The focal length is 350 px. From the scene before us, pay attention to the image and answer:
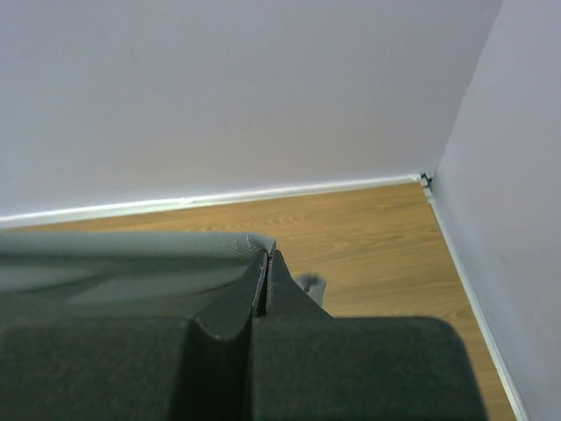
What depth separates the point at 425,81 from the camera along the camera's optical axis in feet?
1.856

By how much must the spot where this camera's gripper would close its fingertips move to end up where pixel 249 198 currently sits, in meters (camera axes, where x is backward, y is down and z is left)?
(-0.601, -0.049, 0.067)

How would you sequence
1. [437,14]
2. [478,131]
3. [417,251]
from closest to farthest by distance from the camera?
[437,14] → [478,131] → [417,251]

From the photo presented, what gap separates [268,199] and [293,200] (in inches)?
2.09

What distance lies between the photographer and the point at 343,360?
0.031m

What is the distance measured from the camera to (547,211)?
44.0 centimetres

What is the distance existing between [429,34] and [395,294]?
417 millimetres

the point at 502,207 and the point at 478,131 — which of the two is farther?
the point at 478,131

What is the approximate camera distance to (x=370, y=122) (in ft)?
2.066

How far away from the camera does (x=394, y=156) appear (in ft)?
2.322

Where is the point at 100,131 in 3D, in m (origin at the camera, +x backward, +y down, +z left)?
(-0.604, -0.144, 0.323)

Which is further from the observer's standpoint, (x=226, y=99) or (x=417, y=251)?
(x=417, y=251)

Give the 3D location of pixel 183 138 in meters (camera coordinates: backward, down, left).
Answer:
(-0.632, -0.136, 0.183)

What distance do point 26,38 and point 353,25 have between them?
0.455m

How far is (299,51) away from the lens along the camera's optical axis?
0.511 meters

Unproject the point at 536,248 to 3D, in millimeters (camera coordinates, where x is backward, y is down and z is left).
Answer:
(-467, 50, -349)

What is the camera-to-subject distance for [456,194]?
0.676 meters

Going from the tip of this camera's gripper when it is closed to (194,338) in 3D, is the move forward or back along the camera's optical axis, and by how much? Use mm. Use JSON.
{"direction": "back", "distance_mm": 110}

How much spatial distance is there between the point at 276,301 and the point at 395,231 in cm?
62.3

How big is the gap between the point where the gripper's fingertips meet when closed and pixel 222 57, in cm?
44.9

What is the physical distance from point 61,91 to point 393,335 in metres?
0.653

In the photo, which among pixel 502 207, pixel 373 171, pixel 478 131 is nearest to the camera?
pixel 502 207

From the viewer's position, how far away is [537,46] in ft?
1.386

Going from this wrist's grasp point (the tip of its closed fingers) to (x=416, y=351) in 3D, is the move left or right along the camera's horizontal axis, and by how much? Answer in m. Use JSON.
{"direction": "right", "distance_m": 0.018}

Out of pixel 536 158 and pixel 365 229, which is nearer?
pixel 536 158

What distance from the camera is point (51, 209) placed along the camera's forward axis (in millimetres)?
768

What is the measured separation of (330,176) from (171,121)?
1.123 ft
